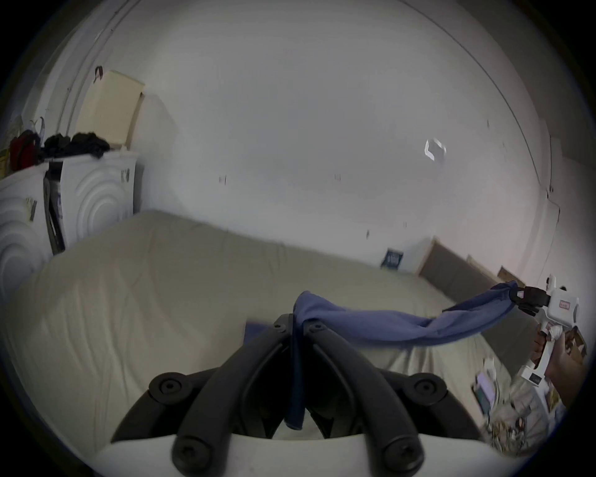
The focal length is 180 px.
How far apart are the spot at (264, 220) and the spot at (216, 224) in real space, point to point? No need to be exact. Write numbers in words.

Thirty centimetres

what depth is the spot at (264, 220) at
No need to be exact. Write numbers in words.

One hundred four centimetres

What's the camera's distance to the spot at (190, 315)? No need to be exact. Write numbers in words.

Thirty-seven centimetres

